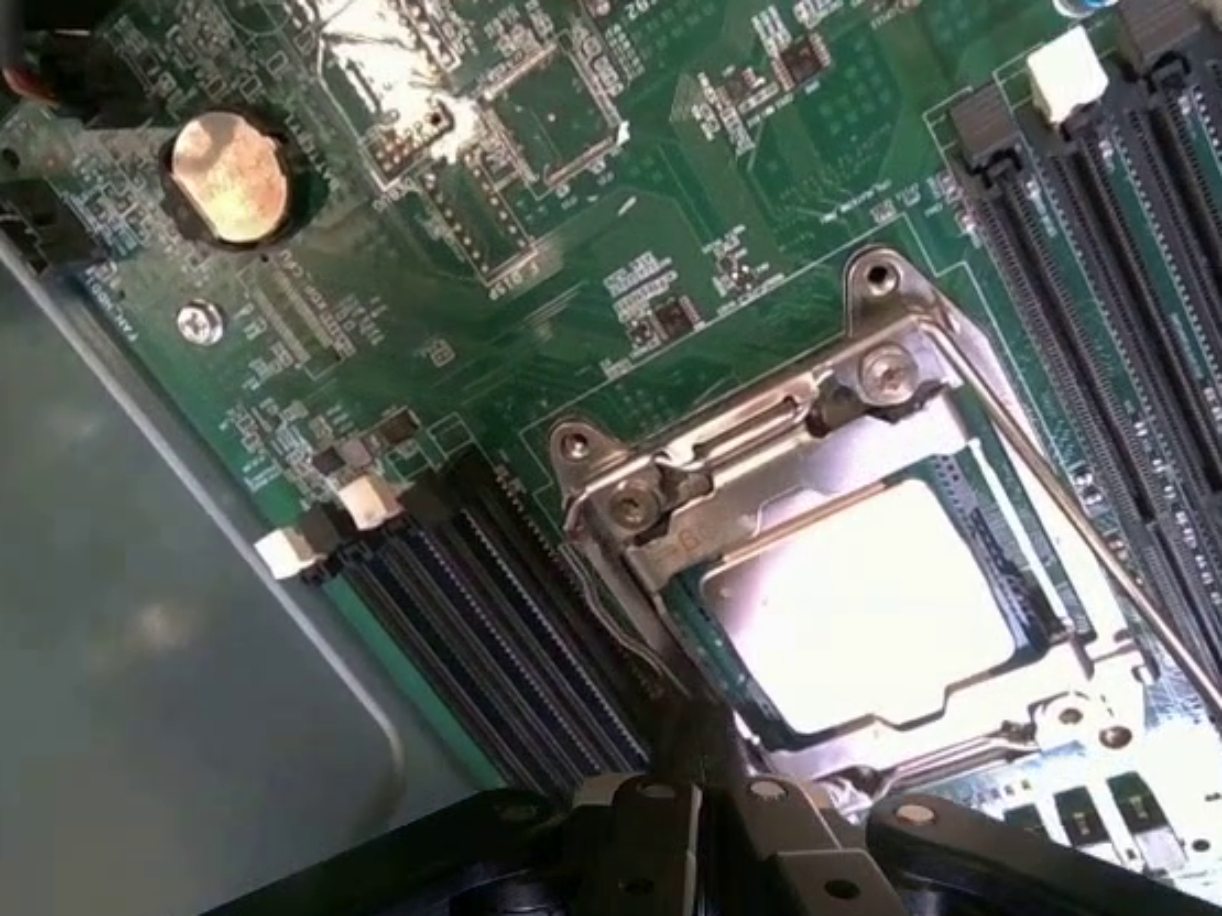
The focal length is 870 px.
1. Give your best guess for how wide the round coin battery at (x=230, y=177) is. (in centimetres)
2.0 centimetres, roughly.
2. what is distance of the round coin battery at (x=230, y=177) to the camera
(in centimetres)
Estimated at 13.5 centimetres.
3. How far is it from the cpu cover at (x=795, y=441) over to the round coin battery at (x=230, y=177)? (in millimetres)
About 98 millimetres.
